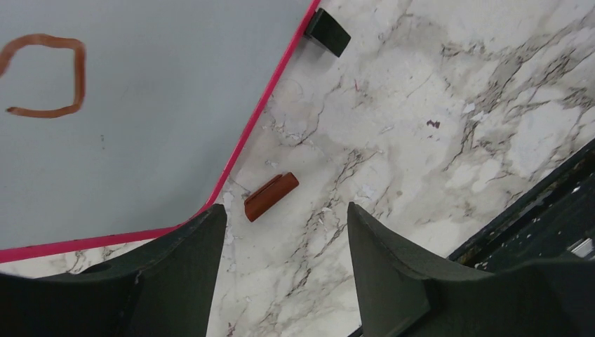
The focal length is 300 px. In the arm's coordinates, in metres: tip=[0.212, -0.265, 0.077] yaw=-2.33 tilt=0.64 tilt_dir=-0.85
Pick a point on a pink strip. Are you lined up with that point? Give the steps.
Pink strip: pixel (13, 254)
Spot straight below the gripper: (283, 181)
Error right in the image: about -0.099 m
Error up in the image: about -0.002 m
Image right, in the arm's axes = (cos(yaw), sin(yaw)) = (cos(-2.33), sin(-2.33)) = (-0.688, -0.725)
Image up, in the arm's axes = (-sin(yaw), cos(yaw)) = (0.725, -0.688)
Move = error right * image right + error up * image up = -0.099 * (-0.688, -0.725) + (-0.002) * (0.725, -0.688) = (0.067, 0.073) m
New position = tip + move = (0.212, -0.265) + (0.067, 0.073) = (0.279, -0.192) m
Length of the move = sqrt(0.067^2 + 0.073^2) = 0.099 m
Lined up (within 0.02 m)? 0.099 >= 0.02, so no
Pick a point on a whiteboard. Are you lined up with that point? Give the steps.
Whiteboard: pixel (112, 166)
Spot straight below the gripper: (283, 181)
Error right in the image: about -0.066 m
Error up in the image: about 0.028 m
Image right, in the arm's axes = (cos(yaw), sin(yaw)) = (cos(-2.33), sin(-2.33)) = (-0.688, -0.725)
Image up, in the arm's axes = (-sin(yaw), cos(yaw)) = (0.725, -0.688)
Move = error right * image right + error up * image up = -0.066 * (-0.688, -0.725) + 0.028 * (0.725, -0.688) = (0.066, 0.029) m
New position = tip + move = (0.212, -0.265) + (0.066, 0.029) = (0.278, -0.236) m
Length of the move = sqrt(0.066^2 + 0.029^2) = 0.072 m
Lined up (within 0.02 m)? 0.072 >= 0.02, so no
